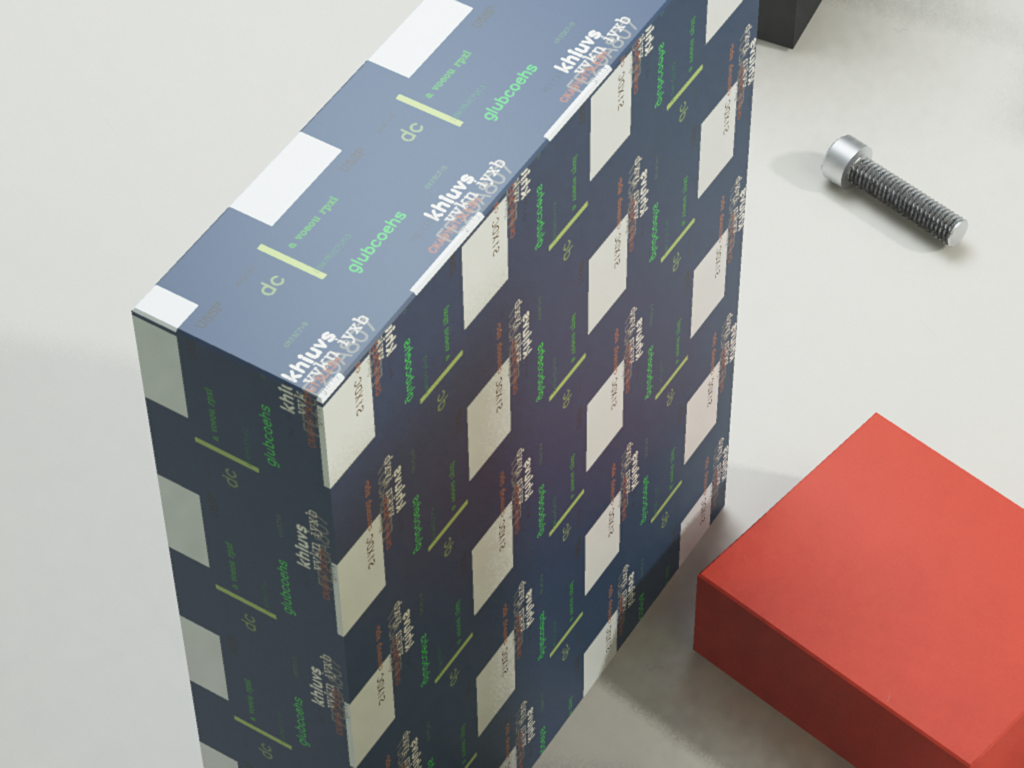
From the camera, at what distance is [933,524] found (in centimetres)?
100.2

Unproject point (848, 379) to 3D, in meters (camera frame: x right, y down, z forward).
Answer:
(0.121, -0.002, 1.100)

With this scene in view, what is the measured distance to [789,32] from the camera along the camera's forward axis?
1202mm

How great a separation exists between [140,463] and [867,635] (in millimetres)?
270

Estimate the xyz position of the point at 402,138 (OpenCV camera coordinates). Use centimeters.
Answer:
(-2.8, -6.3, 78.8)

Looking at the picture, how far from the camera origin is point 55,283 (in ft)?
3.721

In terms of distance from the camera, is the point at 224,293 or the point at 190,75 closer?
the point at 224,293

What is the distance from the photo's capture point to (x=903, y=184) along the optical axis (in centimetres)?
114.3

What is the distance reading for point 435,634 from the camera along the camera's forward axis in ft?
2.835

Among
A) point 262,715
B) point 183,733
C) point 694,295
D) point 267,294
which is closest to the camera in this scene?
point 267,294

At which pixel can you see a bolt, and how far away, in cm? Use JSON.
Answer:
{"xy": [890, 189], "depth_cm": 114.3}

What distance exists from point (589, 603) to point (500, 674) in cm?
5.8

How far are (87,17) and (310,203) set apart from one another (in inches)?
18.90

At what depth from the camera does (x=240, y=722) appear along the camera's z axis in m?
0.873

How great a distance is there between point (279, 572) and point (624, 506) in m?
0.191

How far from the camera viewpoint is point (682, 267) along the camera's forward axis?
920 millimetres

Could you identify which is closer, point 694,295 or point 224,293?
point 224,293

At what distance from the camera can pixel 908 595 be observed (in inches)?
38.73
